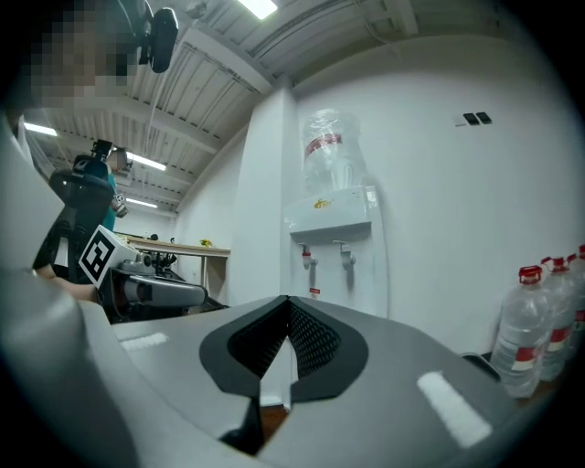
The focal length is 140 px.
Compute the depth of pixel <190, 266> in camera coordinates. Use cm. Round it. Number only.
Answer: 239
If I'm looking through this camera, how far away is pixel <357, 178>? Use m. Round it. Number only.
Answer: 0.43
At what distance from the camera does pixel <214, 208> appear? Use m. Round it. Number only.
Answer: 2.05
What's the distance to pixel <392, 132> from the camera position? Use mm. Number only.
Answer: 647
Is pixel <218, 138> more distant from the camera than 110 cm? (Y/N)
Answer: Y
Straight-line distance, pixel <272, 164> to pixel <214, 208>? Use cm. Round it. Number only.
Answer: 161
